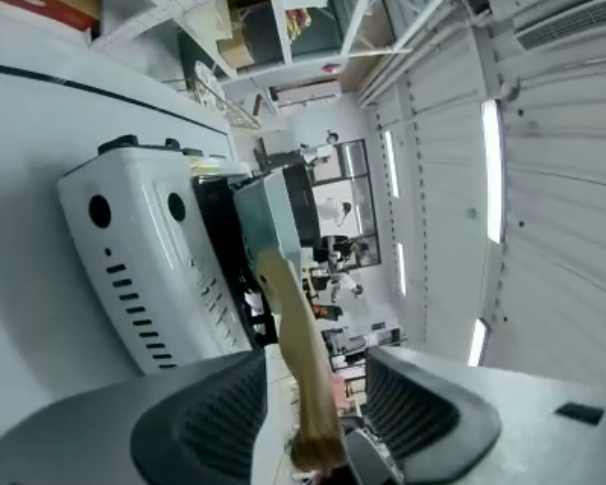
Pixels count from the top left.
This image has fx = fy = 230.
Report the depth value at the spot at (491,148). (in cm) ~143.7 cm.
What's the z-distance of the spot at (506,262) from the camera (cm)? ~191.2 cm.
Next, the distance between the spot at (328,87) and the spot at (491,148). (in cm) ~310.7 cm.
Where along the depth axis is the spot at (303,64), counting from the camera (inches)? ~57.9 in.
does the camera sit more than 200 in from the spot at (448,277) No.
